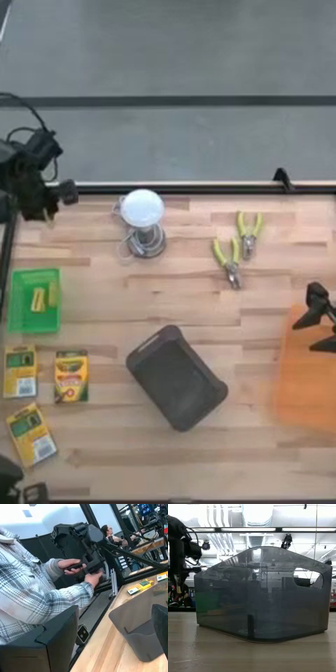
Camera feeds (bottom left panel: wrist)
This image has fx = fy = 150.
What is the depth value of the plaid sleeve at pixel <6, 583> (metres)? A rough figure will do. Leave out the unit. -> 0.44
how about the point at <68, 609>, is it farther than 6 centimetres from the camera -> Yes.
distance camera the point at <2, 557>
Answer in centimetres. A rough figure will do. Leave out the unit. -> 50
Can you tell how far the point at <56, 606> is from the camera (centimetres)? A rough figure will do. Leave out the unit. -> 49
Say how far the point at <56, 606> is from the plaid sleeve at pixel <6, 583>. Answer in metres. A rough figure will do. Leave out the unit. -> 0.15
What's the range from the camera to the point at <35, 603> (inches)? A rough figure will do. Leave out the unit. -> 18
